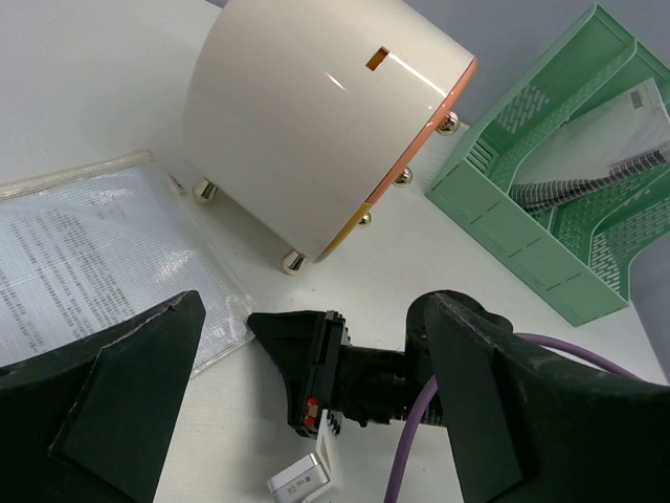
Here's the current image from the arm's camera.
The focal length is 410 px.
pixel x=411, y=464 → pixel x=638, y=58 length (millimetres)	665
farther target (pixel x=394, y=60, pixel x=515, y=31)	pixel x=515, y=31
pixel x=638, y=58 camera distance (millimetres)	611
